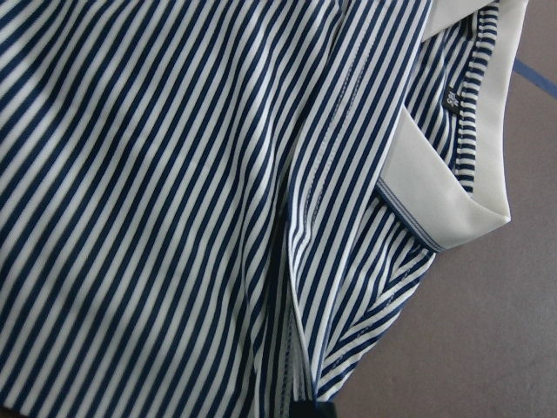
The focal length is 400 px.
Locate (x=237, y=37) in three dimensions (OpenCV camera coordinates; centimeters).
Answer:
(-2.1, -8.4, 19.9)

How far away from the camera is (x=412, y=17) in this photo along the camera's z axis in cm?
23.0

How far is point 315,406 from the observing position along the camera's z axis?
0.164 m

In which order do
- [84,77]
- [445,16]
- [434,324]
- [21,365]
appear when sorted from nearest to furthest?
[21,365], [84,77], [434,324], [445,16]

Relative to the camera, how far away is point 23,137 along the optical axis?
0.164 meters

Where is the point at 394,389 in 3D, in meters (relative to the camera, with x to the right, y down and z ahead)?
(0.058, 0.091, 0.201)

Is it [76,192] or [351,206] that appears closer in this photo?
[76,192]

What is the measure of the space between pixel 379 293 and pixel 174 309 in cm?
10.0

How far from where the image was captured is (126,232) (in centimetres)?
17.2

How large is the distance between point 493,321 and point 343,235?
10.9 cm

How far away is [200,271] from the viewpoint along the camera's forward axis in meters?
0.178

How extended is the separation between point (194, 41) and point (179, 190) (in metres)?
0.075

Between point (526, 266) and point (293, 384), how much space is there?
0.537ft

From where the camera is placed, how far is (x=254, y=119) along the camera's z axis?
0.620ft

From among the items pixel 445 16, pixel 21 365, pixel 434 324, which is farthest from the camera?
pixel 445 16

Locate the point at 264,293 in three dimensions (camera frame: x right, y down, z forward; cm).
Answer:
(-0.7, 3.9, 18.2)

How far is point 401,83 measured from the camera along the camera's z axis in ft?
0.720

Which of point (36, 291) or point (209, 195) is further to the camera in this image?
point (209, 195)

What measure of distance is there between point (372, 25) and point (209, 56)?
93mm

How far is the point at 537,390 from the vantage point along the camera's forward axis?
22.9 centimetres

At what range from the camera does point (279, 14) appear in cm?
21.1

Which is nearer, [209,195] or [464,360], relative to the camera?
[209,195]

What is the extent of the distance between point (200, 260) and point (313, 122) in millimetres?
88
